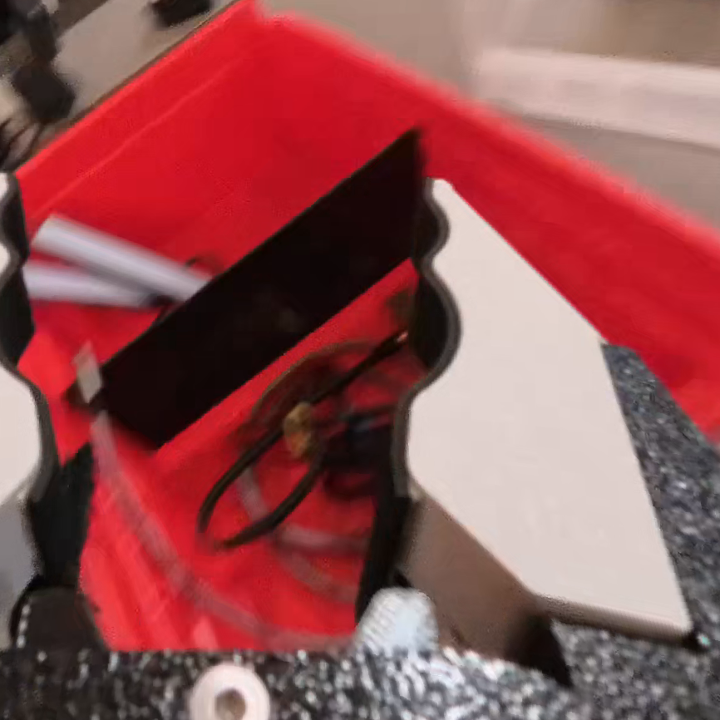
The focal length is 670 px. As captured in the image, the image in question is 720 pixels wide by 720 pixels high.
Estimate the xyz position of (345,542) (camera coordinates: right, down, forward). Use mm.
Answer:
(-10, 71, 301)

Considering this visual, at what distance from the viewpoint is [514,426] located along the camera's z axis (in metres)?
0.09

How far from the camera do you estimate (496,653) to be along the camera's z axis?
0.251 feet

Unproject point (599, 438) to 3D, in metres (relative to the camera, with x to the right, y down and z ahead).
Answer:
(0.026, 0.007, 0.086)

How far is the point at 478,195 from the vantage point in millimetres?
293

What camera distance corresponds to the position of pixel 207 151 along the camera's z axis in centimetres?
38.6

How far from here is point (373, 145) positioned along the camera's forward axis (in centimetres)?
33.3

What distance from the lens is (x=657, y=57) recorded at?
0.38 m

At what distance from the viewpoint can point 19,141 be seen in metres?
0.53

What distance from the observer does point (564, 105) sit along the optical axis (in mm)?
363

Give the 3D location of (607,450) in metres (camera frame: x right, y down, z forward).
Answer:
(0.026, 0.008, 0.085)

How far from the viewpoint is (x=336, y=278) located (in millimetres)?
332
